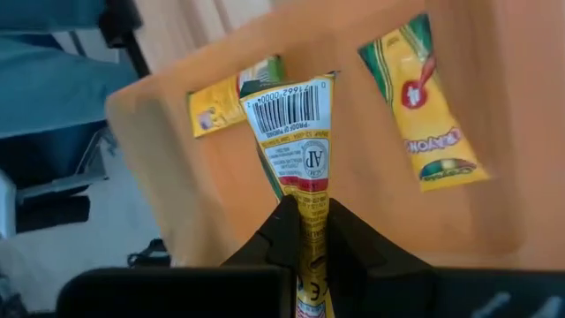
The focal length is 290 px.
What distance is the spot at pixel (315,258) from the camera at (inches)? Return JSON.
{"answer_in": 3.6}
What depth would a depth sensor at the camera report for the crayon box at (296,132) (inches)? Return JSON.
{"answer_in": 3.5}
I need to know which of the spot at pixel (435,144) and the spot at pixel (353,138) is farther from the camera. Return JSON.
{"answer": "spot at pixel (353,138)"}
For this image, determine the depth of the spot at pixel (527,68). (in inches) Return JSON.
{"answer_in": 5.4}
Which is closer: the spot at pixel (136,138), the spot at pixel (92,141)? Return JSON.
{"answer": "spot at pixel (136,138)"}
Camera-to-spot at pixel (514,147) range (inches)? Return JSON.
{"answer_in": 5.9}
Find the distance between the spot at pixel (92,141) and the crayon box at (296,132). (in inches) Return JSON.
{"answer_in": 47.1}
